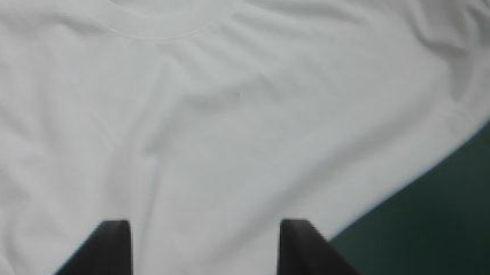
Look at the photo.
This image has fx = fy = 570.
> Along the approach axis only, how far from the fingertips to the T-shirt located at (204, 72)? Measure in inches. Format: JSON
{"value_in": 12.3}
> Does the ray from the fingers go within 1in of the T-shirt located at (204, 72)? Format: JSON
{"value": false}
